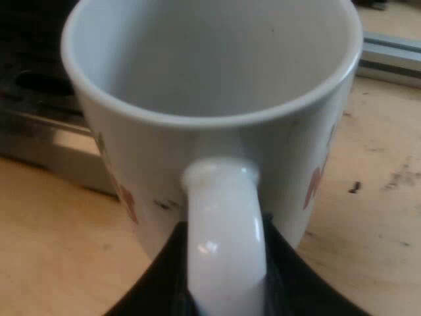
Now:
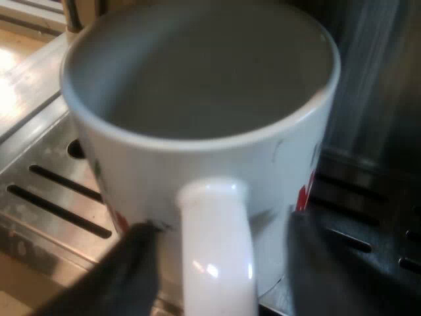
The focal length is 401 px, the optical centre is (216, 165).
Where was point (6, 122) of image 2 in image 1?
out of view
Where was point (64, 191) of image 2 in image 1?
out of view
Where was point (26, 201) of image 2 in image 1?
out of view
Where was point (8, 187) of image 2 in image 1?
out of view
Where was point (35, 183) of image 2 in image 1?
out of view
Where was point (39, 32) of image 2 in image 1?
out of view
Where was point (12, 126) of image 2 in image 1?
out of view
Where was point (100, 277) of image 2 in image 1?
on the gripper
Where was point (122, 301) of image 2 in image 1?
on the gripper
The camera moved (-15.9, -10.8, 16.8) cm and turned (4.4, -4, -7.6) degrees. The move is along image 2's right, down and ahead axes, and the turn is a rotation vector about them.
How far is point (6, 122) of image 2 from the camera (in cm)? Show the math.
In image 1: out of view, so can't triangulate
Depth by eye ≈ 25.5 cm
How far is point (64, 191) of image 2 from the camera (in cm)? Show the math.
In image 1: out of view, so can't triangulate
Depth by eye ≈ 20.8 cm
